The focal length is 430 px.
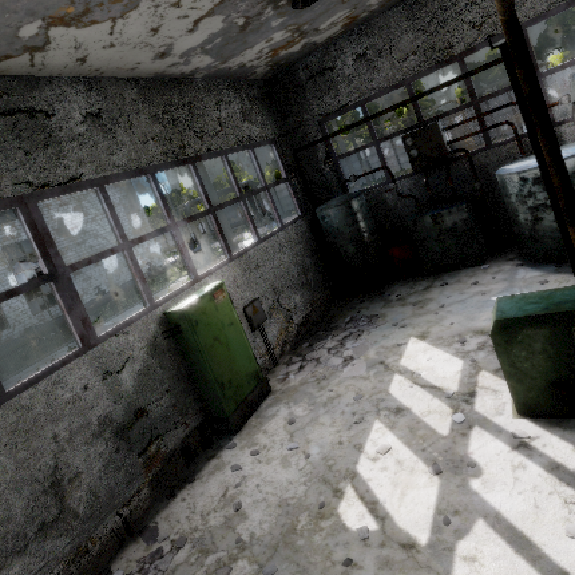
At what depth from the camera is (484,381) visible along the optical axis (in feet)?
22.6

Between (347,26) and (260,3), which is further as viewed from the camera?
(347,26)

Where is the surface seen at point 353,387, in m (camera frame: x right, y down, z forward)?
(1.11, 1.71, 8.03)

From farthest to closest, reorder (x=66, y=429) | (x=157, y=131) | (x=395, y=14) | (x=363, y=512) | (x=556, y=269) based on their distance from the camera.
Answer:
(x=395, y=14), (x=556, y=269), (x=157, y=131), (x=66, y=429), (x=363, y=512)

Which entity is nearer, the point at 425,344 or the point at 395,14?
the point at 425,344

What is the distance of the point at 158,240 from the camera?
204 ft

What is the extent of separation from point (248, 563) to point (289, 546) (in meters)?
0.51

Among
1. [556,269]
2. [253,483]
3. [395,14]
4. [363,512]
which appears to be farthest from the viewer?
[395,14]

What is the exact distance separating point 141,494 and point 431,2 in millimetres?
12169

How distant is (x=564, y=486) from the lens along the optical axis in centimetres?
484

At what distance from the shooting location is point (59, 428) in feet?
18.7

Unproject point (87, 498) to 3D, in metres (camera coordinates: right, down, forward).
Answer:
(-2.76, 2.83, 5.91)

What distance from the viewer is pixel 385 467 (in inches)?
233

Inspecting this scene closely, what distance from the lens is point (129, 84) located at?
25.5ft

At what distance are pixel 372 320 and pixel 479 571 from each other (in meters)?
6.48

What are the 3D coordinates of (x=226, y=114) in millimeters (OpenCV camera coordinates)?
(-1584, -4457, 10395)

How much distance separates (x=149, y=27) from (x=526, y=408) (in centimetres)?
758

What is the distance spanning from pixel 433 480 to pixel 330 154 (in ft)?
31.8

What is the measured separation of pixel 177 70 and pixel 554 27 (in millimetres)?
42685

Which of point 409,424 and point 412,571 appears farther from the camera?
point 409,424

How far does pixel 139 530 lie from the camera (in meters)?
6.38

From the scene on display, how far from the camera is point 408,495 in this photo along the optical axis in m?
5.38

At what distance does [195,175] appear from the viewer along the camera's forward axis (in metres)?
9.03
